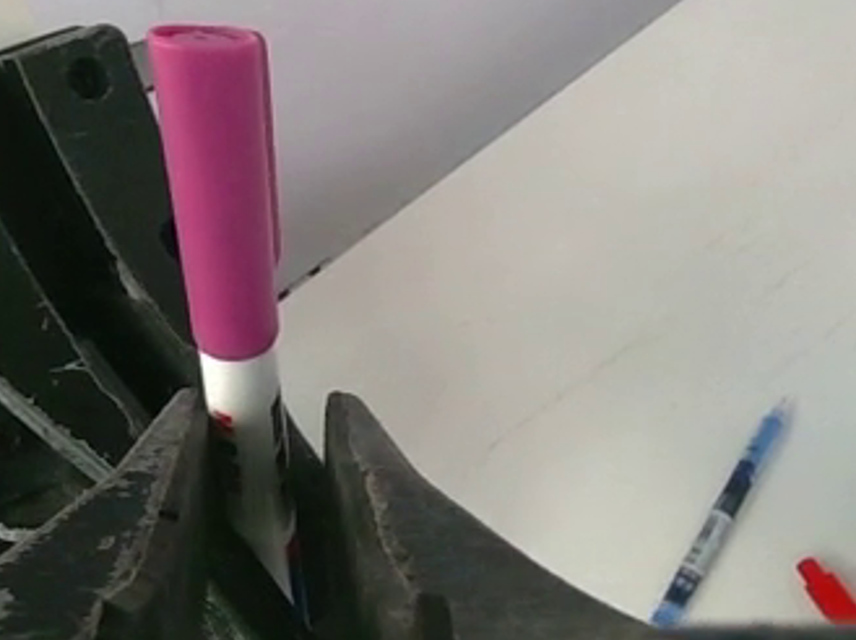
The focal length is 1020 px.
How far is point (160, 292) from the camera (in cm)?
16.7
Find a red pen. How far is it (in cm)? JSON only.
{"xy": [831, 597], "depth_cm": 39.9}
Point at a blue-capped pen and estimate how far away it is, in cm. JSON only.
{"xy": [768, 435], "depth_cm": 46.1}
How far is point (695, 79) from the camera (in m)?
0.65
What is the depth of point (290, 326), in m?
0.71
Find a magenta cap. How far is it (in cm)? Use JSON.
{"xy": [206, 68], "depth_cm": 10.2}
